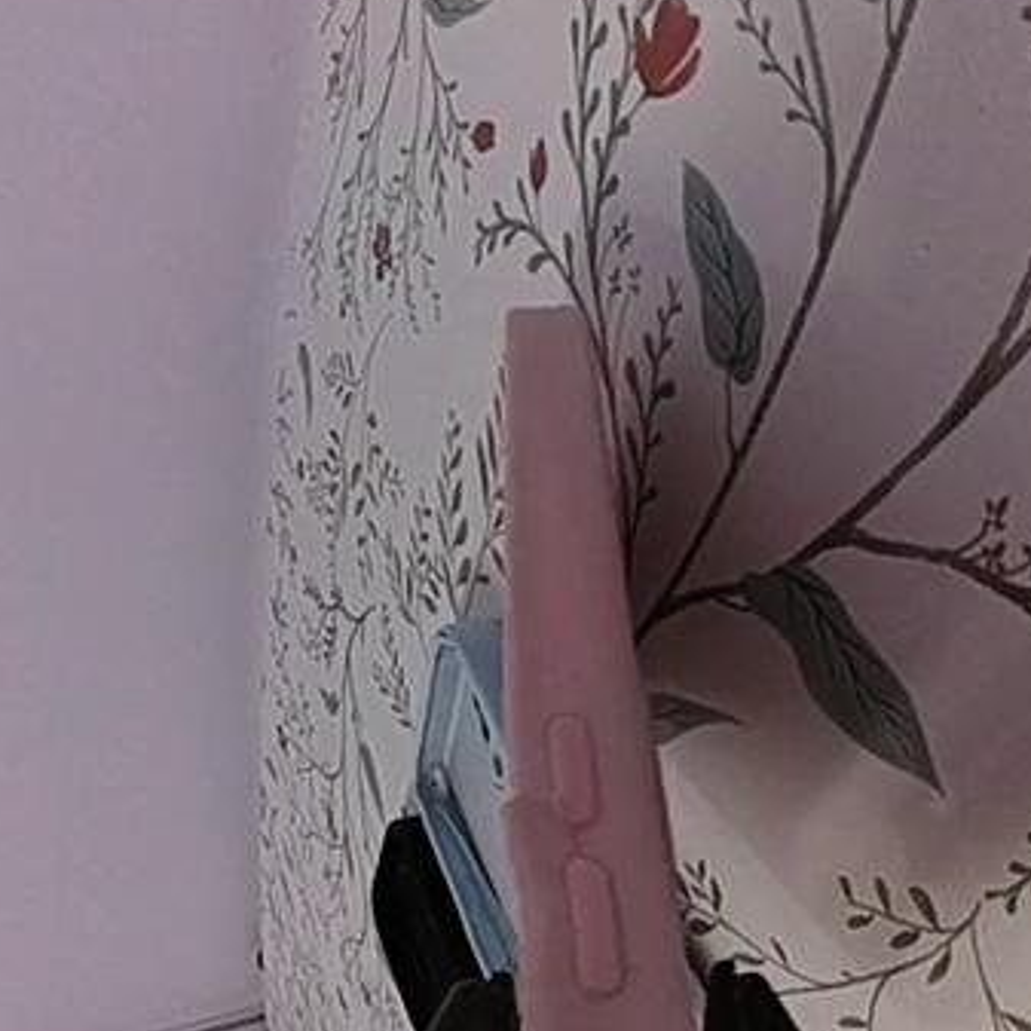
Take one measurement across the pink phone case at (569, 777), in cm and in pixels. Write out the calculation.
Real span ≈ 1.2 cm
Edges: (510, 787), (655, 763)
Span in pixels = √((655 - 510)² + (787 - 763)²) = 147 px
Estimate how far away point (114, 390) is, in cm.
36.6
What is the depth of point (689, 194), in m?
0.141
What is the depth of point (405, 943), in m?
0.294
